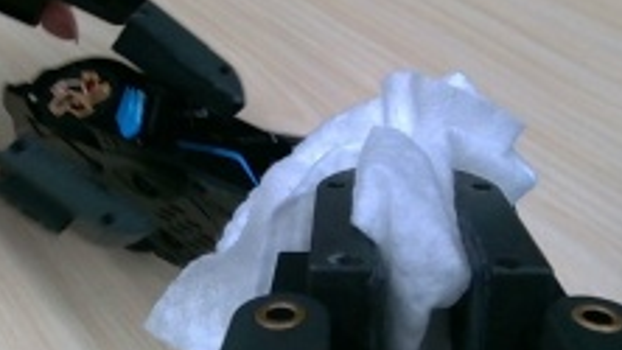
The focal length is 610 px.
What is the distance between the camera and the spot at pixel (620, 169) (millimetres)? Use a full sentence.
The spot at pixel (620, 169) lies at roughly 219 millimetres from the camera.
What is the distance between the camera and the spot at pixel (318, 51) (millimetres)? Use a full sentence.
The spot at pixel (318, 51) lies at roughly 278 millimetres from the camera.
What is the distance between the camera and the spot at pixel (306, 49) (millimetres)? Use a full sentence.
The spot at pixel (306, 49) lies at roughly 280 millimetres from the camera.
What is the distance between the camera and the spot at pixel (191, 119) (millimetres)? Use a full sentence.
The spot at pixel (191, 119) lies at roughly 170 millimetres from the camera.
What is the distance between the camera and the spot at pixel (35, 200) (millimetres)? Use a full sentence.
The spot at pixel (35, 200) lies at roughly 152 millimetres from the camera.
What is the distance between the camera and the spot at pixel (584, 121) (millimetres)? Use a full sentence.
The spot at pixel (584, 121) lies at roughly 237 millimetres from the camera.
